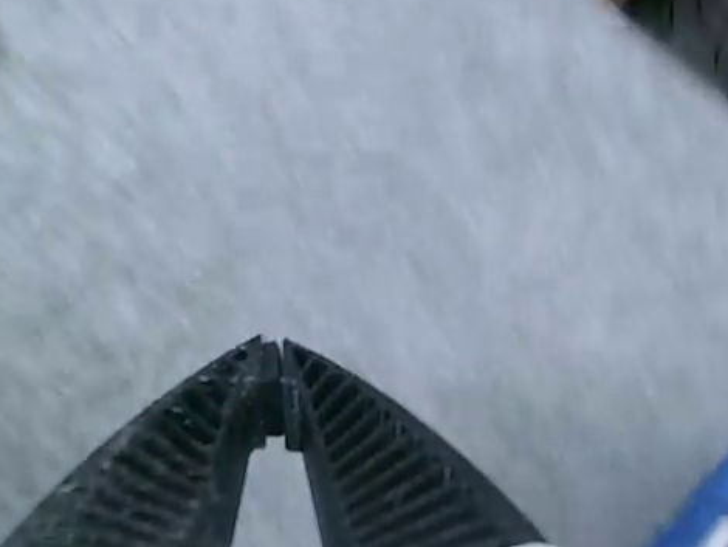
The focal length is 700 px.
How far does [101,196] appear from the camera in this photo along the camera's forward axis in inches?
10.59

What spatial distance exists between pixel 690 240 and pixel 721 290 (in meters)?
0.03

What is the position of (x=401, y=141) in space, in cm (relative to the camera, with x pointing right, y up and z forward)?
(1.6, 5.6, 30.0)

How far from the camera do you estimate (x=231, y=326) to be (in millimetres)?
268

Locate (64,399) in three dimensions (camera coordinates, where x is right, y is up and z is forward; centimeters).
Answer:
(-10.8, -4.5, 25.1)

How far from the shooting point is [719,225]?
1.052 ft

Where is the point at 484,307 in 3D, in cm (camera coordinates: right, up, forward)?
(4.9, -1.4, 29.0)

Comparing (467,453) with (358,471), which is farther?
(467,453)

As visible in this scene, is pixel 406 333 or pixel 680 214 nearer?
pixel 406 333

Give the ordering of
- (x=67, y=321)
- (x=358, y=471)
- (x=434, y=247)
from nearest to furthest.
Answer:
(x=358, y=471)
(x=67, y=321)
(x=434, y=247)

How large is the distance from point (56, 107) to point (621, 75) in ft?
0.81

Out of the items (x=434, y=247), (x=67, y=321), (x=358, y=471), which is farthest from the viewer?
(x=434, y=247)

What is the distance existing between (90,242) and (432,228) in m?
0.14

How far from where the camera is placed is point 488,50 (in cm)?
31.9

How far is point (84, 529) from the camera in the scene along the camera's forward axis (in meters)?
0.09

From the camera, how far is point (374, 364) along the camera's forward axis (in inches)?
10.83

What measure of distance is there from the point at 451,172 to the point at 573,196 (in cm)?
5.5

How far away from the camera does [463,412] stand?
0.910 feet

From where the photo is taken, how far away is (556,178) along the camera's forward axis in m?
0.31

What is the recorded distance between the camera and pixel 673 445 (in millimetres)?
292

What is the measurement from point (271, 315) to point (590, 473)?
13.9 cm

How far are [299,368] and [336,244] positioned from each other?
157 millimetres
